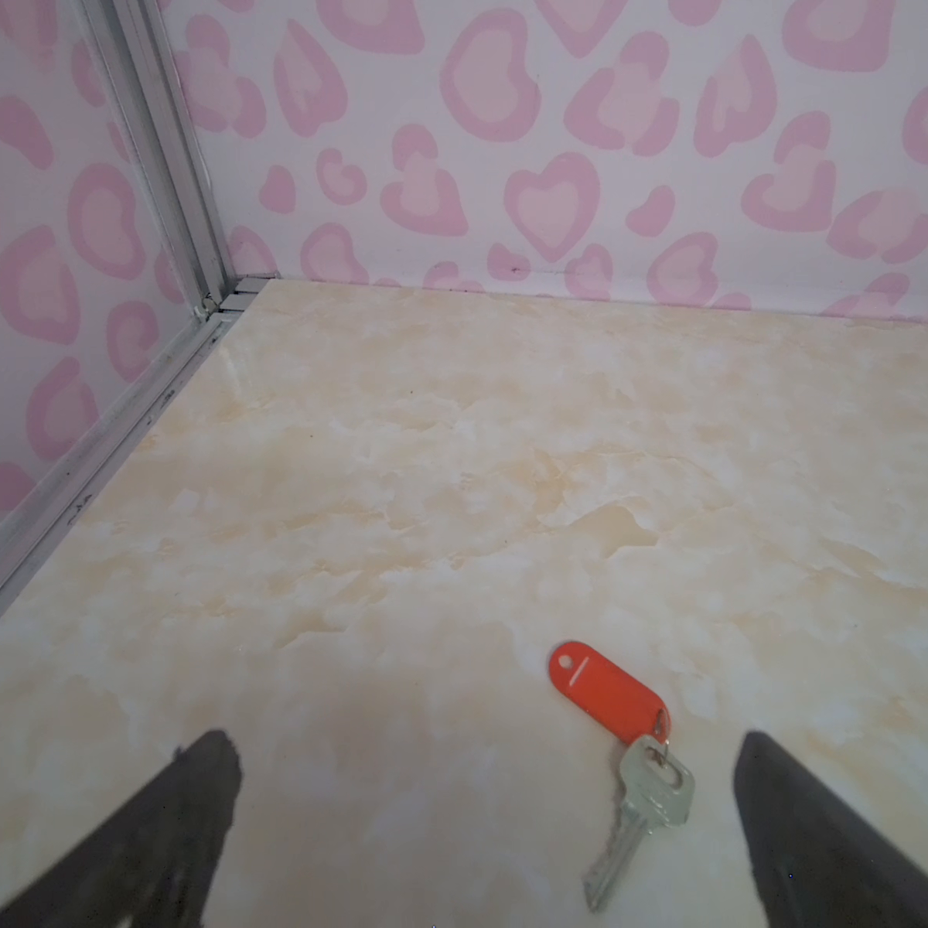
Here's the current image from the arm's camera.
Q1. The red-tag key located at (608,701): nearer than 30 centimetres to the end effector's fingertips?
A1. Yes.

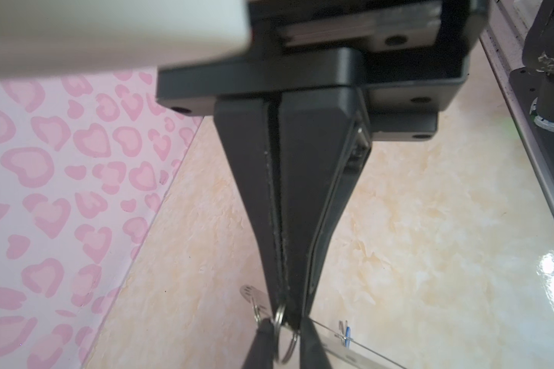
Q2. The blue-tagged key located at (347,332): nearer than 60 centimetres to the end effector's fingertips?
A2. Yes.

